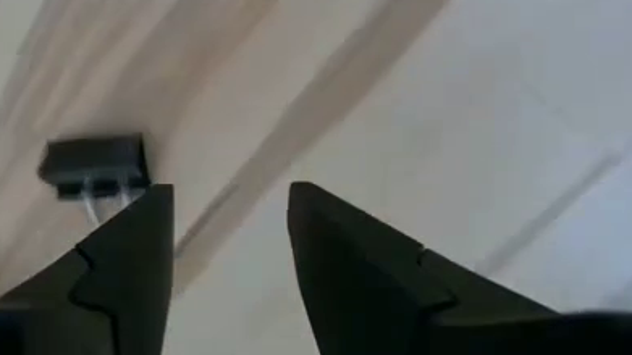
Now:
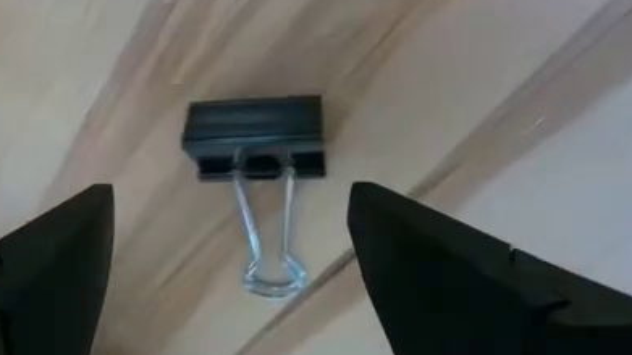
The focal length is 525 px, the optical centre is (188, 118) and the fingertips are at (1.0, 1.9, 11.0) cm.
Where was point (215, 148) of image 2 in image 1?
[69, 175]
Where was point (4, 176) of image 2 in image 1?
out of view
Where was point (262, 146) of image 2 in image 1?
[104, 171]
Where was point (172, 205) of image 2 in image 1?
[37, 222]
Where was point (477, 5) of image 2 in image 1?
[242, 67]
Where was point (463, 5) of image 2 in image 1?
[232, 67]
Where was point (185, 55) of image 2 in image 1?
[42, 108]
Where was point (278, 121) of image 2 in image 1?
[115, 153]
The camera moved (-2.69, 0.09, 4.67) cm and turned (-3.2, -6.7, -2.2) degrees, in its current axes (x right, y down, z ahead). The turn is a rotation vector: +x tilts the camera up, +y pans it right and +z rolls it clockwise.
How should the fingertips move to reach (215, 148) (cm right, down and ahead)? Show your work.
Same point in image 1: (69, 175)
Lens distortion: small
With the camera's turn undone = (69, 175) rotated by (3.2, 6.7, 2.2) degrees = (131, 141)
Parallax in x = 131 - 215 = -84 px
Pixels from centre = 131 - 188 = -57 px
Depth = (focal length · move right - pixels from centre · move ahead) / parallax = (525 · (-2.69) - (-57) · 4.67) / (-84) = (-1412.25 - (-266.19)) / (-84) = -1146.06 / (-84) = 13.6 cm
Right of the camera = (x - centre x) · depth / focal length = (215 - 188) · 13.6 / 525 = 0.7 cm
Down from the camera = (y - centre y) · depth / focal length = (148 - 118) · 13.6 / 525 = 0.8 cm
Offset = (right, down, depth) - fingertips = (0.7, 0.8, 13.6) - (1.0, 1.9, 11.0) = (-0.3, -1.1, 2.6) cm
If I closed now, would that point be between the fingertips? no
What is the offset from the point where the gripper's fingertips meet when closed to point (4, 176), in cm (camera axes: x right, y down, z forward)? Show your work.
Same point in image 1: out of view, so can't triangulate
Depth by eye ≈ 16.0 cm
Right of the camera = (x - centre x) · depth / focal length = (4 - 188) · 16.0 / 525 = -5.6 cm
Down from the camera = (y - centre y) · depth / focal length = (176 - 118) · 16.0 / 525 = 1.8 cm
Offset = (right, down, depth) - fingertips = (-5.6, 1.8, 16.0) - (1.0, 1.9, 11.0) = (-6.6, -0.1, 5.0) cm
If I closed now, would that point be between the fingertips? no
